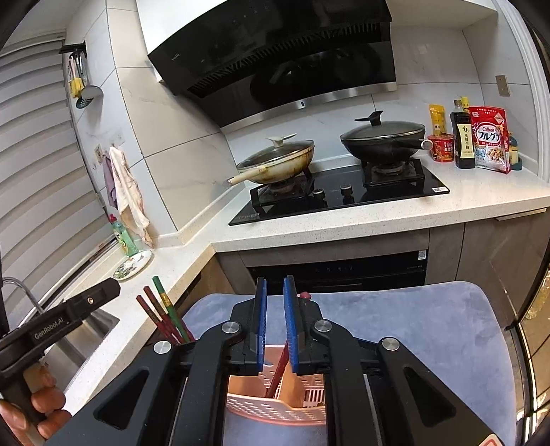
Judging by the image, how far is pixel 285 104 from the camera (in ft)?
2.968

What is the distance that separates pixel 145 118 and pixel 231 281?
27.83 inches

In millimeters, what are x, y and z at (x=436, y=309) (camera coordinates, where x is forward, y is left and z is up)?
(296, -294, -153)

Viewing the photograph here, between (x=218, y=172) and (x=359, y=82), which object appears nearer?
(x=359, y=82)

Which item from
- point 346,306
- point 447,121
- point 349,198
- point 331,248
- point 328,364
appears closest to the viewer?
point 328,364

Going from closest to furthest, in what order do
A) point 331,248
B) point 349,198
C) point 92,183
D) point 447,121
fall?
point 331,248, point 349,198, point 447,121, point 92,183

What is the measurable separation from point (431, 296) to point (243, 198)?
899 millimetres

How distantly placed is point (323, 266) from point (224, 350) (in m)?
0.614

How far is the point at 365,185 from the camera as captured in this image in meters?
0.708

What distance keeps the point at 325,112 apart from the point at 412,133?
50.9 centimetres

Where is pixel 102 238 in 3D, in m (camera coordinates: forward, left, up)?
(0.835, 0.847, -0.068)

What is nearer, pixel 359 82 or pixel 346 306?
pixel 346 306

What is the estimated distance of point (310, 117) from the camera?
969 mm

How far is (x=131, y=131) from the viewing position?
60.4cm

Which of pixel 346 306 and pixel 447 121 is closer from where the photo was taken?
pixel 346 306

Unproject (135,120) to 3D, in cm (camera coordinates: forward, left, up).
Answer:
(60.5, 49.2, 36.9)

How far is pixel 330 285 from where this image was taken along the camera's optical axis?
67.8 centimetres

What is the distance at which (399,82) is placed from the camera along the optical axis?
0.742 metres

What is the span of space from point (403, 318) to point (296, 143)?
2.259 feet

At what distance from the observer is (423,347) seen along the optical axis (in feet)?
0.818

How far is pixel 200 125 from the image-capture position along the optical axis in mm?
946

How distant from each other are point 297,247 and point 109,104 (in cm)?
87.7

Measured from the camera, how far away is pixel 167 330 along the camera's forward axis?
21.8cm
